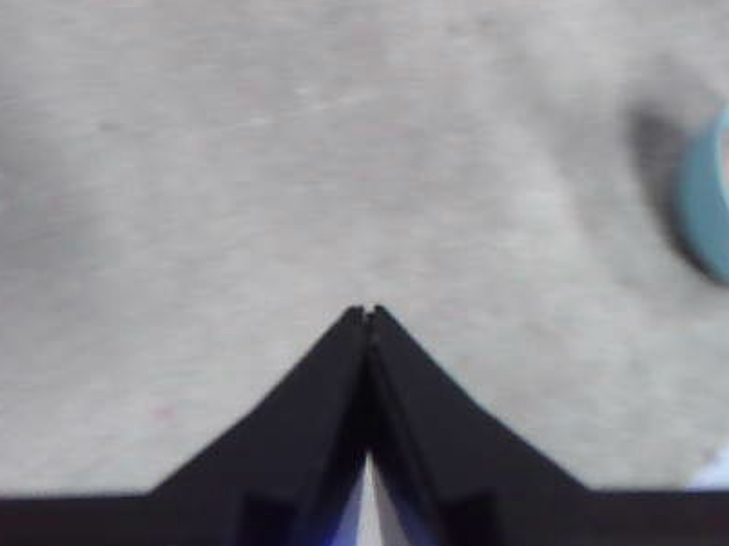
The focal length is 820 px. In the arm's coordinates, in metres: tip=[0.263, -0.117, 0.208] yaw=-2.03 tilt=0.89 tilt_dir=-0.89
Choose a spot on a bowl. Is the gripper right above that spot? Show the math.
Bowl: at (717, 229)
Going straight down, the gripper lands at: (110, 468)
Error right in the picture ≈ 0.286 m
Error up in the picture ≈ 0.121 m
Picture right, in the arm's axes = (cos(yaw), sin(yaw)) = (cos(-2.03), sin(-2.03)) = (-0.443, -0.896)
Picture up, in the arm's axes = (-sin(yaw), cos(yaw)) = (0.896, -0.443)
Move = error right × picture right + error up × picture up = 0.286 × (-0.443, -0.896) + 0.121 × (0.896, -0.443) = (-0.018, -0.310) m
Target = tip + move = (0.263, -0.117) + (-0.018, -0.310) = (0.245, -0.427) m
Distance to move = √((-0.018)² + (-0.310)²) = 0.311 m
Lined up (within 0.02 m)? 0.311 ≥ 0.02, so no
